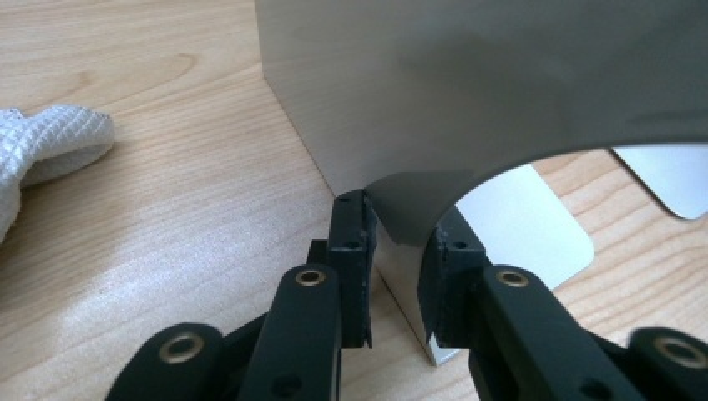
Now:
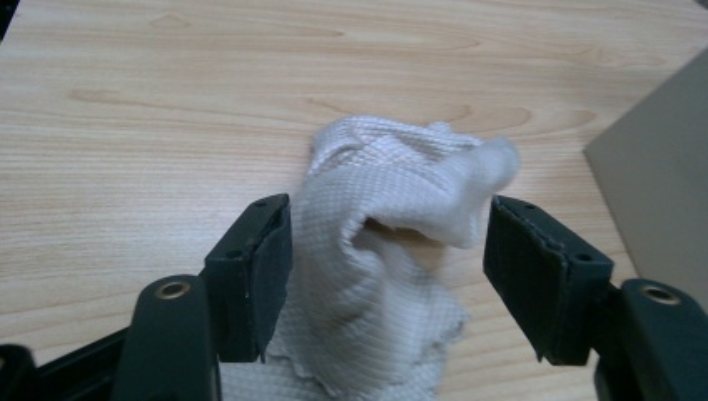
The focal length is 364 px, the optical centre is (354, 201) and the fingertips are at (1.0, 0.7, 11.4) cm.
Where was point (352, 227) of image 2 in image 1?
out of view
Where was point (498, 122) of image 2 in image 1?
[138, 84]
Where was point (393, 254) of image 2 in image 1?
out of view
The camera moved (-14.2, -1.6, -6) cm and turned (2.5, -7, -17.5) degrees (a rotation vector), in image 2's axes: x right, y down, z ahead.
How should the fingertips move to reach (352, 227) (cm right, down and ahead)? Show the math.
In image 1: out of view, so can't triangulate
Depth by eye ≈ 11.3 cm
Right of the camera = (x − centre x) × depth / focal length = (352 − 354) × 11.3 / 364 = -0.1 cm
Down from the camera = (y − centre y) × depth / focal length = (227 − 201) × 11.3 / 364 = 0.8 cm
From the fingertips = (right, down, depth) − fingertips = (-0.1, 0.8, 11.3) − (1.0, 0.7, 11.4) = (-1.1, 0.1, -0.1) cm
Between the fingers? yes
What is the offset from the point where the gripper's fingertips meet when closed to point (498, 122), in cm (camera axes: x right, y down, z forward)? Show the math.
In image 1: (138, 84)
Lens distortion: small
With the camera's turn undone = (138, 84) rotated by (-2.5, 7, 17.5) degrees = (235, 58)
Disparity in x = 235 − 498 = -263 px
Pixels from centre = 235 − 354 = -119 px
Depth = (focal length × move right − pixels from centre × move ahead) / disparity = (364 × (-14.2) − (-119) × (-6)) / (-263) = (-5168.8 − 714) / (-263) = -5882.8 / (-263) = 22.4 cm
Right of the camera = (x − centre x) × depth / focal length = (498 − 354) × 22.4 / 364 = 8.9 cm
Down from the camera = (y − centre y) × depth / focal length = (122 − 201) × 22.4 / 364 = -4.9 cm
From the fingertips = (right, down, depth) − fingertips = (8.9, -4.9, 22.4) − (1.0, 0.7, 11.4) = (7.9, -5.6, 11.0) cm
Between the fingers? no
